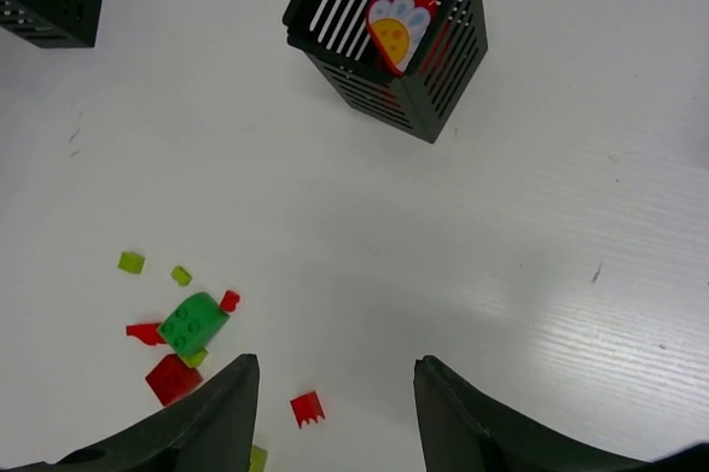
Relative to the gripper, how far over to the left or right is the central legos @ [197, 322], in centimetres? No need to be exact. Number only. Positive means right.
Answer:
-11
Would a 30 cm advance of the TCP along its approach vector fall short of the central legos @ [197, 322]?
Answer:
no
